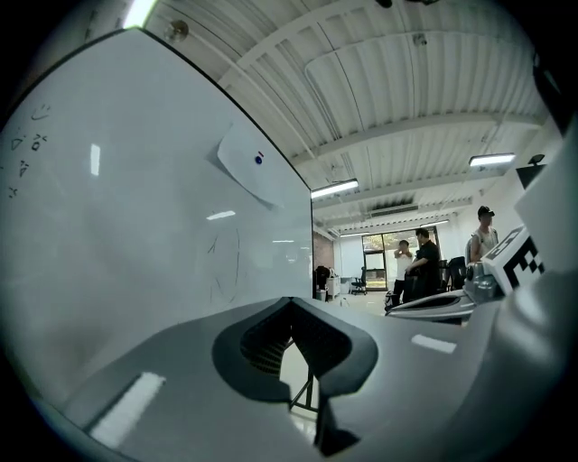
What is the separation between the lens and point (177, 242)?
8.17 inches

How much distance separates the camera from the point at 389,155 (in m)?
1.798

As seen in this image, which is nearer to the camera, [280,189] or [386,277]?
[280,189]

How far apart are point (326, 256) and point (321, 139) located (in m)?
3.999

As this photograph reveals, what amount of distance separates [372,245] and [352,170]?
12.201ft

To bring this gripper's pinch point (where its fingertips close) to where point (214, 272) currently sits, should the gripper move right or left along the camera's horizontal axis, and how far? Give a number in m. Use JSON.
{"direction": "left", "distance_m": 0.168}

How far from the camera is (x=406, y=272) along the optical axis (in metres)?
1.877

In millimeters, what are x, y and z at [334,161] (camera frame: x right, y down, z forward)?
(779, -1172, 2109)

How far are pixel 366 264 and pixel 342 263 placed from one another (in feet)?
3.248

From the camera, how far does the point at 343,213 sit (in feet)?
12.650

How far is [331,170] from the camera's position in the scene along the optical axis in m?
2.328

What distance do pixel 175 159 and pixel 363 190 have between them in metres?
3.399

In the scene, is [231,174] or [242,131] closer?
[231,174]

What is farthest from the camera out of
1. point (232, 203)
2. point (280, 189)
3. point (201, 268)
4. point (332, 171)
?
point (332, 171)

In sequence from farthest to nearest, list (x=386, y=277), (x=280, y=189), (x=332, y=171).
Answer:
(x=386, y=277) > (x=332, y=171) > (x=280, y=189)

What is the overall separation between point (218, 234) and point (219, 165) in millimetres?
176

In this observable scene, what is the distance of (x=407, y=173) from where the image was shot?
2.114 meters

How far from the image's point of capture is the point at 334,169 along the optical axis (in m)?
2.278

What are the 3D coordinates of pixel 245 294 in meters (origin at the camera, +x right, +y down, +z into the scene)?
(-0.114, 0.168, 0.329)

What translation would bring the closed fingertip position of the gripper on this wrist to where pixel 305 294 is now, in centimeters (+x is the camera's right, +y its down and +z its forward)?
(7.9, 27.4, 54.5)

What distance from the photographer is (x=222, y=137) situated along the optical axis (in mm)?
316

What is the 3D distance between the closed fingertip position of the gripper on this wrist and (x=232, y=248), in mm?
255

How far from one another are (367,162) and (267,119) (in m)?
1.754

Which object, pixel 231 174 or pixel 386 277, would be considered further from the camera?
pixel 386 277

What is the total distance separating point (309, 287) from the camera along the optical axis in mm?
706

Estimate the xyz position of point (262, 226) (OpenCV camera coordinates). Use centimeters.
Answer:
(-8.5, -1.5, 43.1)

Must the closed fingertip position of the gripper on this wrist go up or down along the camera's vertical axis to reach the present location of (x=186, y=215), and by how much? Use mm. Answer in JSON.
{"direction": "up", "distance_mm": 84}
